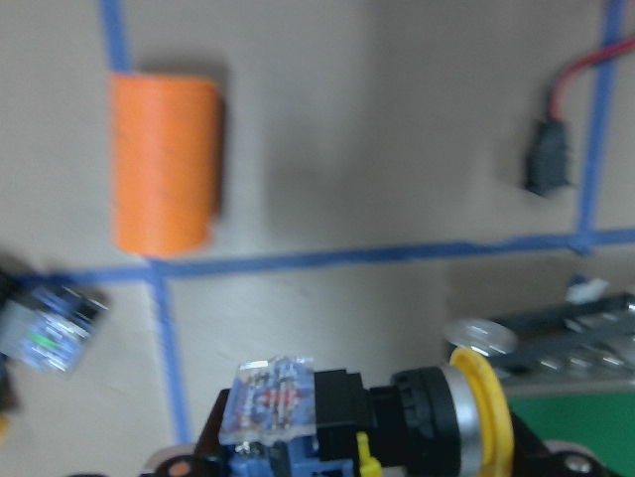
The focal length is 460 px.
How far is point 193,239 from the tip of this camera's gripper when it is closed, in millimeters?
109

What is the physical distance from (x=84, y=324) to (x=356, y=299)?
149mm

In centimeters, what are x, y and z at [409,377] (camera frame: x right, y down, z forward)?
(2.6, 4.0, 13.4)

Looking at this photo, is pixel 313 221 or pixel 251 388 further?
pixel 313 221

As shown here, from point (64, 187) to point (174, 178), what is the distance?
0.265 ft

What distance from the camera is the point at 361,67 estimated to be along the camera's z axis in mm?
228

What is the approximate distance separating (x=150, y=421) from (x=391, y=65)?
0.255 m

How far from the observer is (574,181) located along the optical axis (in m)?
0.248

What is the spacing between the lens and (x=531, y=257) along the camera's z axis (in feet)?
0.858

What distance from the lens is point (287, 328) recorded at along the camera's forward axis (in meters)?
0.272

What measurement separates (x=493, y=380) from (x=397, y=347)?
0.153m

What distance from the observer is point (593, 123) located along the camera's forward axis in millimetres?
239

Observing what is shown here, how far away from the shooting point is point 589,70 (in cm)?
23.0

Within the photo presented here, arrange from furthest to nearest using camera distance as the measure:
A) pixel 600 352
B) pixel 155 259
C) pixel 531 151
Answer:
pixel 155 259 → pixel 531 151 → pixel 600 352

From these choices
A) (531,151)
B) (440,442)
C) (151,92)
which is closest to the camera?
(440,442)

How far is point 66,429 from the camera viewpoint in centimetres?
29.1

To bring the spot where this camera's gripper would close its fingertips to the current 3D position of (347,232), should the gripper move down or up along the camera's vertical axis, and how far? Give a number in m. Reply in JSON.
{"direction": "up", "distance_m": 0.062}

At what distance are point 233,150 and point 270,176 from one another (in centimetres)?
2.3

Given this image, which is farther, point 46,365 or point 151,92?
point 46,365

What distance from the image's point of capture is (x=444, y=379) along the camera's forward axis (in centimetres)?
13.0

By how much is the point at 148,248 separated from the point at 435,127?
0.154 meters

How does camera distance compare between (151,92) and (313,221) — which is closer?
(151,92)

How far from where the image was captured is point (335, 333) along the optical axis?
0.274 meters

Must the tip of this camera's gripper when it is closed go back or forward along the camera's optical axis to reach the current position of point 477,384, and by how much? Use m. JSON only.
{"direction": "back", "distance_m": 0.032}

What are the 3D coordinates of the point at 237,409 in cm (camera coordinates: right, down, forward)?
(-2.2, 4.6, 12.4)

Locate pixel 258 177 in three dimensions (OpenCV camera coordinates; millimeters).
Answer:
(-33, -33, 244)

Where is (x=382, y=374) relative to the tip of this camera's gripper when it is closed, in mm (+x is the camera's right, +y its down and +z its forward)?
(26, 25, 123)
